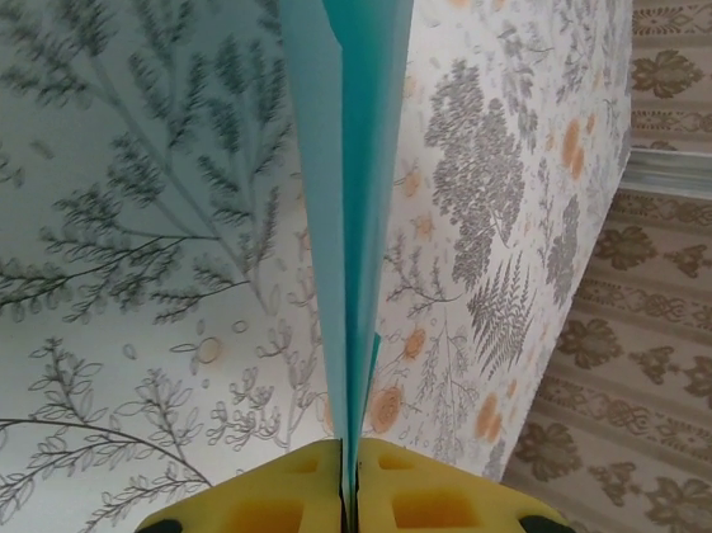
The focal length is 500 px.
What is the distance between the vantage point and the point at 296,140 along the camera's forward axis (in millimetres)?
169

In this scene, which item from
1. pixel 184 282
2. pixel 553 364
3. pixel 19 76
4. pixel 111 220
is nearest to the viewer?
pixel 19 76

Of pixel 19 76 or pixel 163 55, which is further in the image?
pixel 163 55

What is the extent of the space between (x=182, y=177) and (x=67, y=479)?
0.089m

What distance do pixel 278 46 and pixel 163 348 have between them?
0.326 ft

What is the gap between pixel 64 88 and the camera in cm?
10.9

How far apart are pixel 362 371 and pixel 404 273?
17.8cm

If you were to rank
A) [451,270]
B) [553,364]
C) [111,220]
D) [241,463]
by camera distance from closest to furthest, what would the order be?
[111,220]
[241,463]
[451,270]
[553,364]

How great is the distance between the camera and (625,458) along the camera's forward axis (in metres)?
0.532

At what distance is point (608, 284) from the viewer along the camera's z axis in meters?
0.638

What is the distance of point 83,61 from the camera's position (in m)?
0.111

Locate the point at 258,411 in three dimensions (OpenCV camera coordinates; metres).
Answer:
(-0.037, 0.055, 0.187)

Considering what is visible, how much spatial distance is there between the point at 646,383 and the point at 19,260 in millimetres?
619

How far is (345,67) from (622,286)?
0.650m

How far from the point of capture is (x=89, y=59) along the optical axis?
112mm

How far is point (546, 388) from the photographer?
1.976 feet

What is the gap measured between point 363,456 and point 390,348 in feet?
0.583

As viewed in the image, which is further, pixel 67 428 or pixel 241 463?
pixel 241 463

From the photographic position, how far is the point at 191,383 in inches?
6.22

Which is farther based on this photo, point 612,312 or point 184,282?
point 612,312

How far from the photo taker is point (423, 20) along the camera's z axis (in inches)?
8.36

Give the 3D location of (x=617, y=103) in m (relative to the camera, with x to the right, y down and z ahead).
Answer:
(0.269, -0.168, 0.517)

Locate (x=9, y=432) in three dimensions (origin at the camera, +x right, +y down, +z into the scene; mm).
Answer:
(-84, 40, 116)
